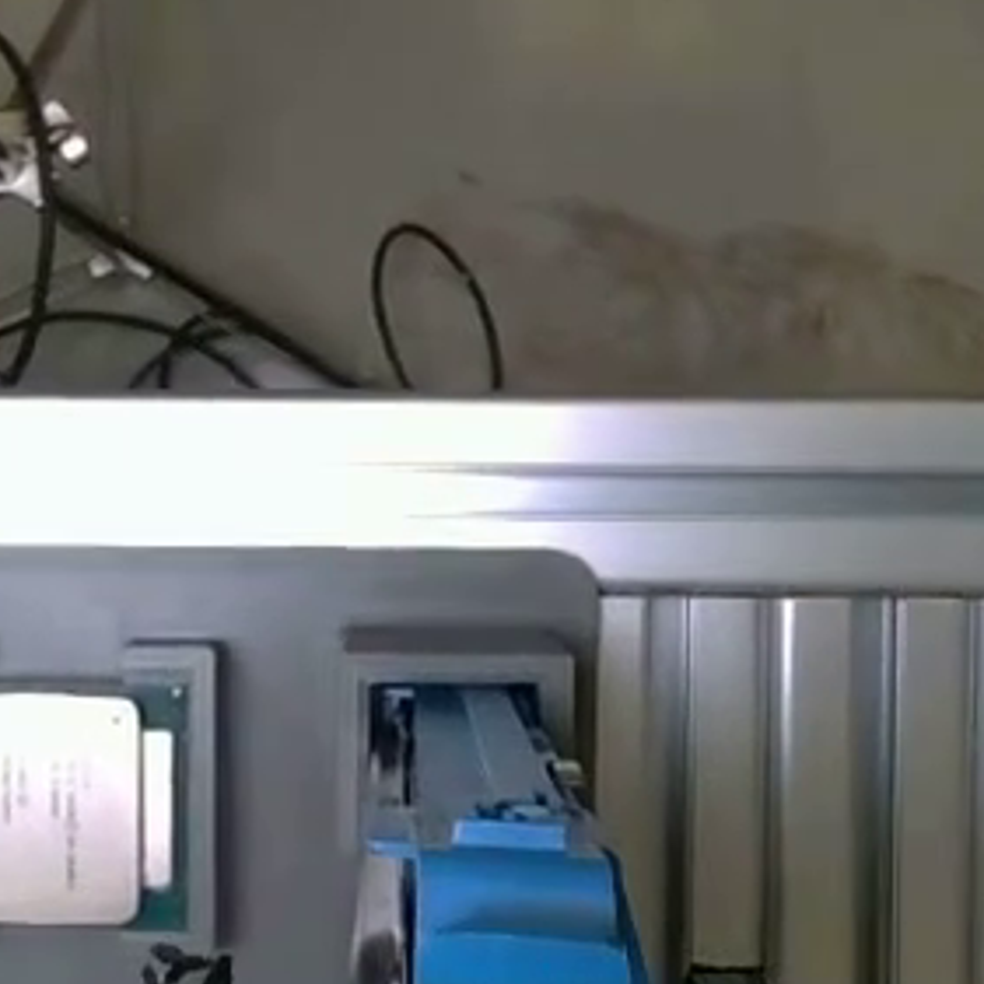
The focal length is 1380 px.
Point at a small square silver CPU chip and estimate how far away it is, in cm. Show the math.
Pixel: (33, 779)
Edge pixels: (31, 695), (31, 922)
Size in pixels = 922 - 695 = 227 px
Actual size ≈ 4.1 cm
Depth = focal length * actual size / size in pixels = 1380 * 4.1 / 227 = 24.9 cm
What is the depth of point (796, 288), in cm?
109.3
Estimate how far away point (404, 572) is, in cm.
26.1
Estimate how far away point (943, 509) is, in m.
0.263
